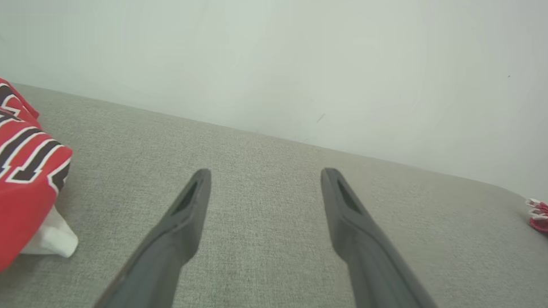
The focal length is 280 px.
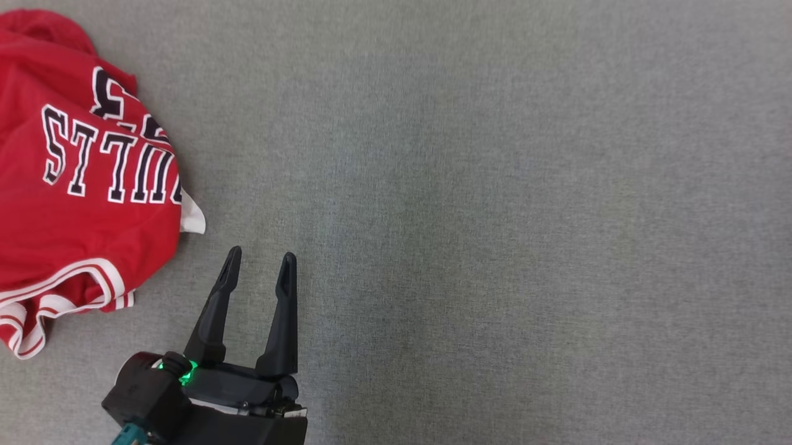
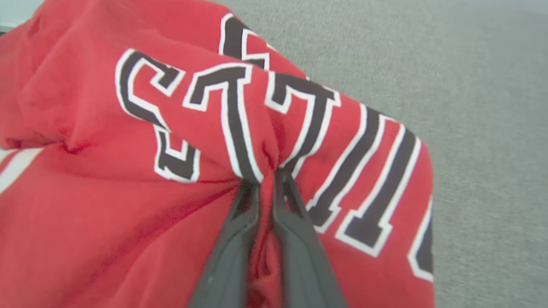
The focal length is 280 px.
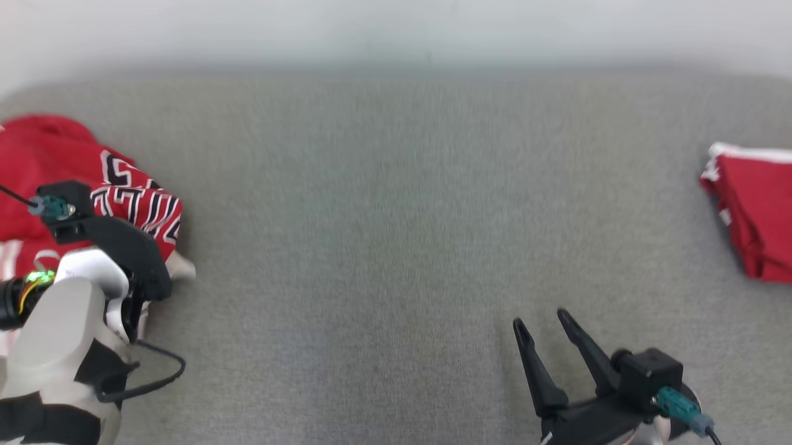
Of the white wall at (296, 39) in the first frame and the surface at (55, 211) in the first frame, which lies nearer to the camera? the surface at (55, 211) in the first frame
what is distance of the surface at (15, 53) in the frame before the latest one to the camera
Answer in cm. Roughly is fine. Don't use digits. fourteen centimetres
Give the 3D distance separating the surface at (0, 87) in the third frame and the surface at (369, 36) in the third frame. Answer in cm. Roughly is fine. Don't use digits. twenty-four centimetres
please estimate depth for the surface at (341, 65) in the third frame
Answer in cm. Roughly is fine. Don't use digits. twenty centimetres
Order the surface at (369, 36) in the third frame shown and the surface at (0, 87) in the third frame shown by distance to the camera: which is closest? the surface at (0, 87) in the third frame shown
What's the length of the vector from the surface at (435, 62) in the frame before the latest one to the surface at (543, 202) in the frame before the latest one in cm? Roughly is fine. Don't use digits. eleven centimetres
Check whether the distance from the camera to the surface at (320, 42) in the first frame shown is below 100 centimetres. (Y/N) Y
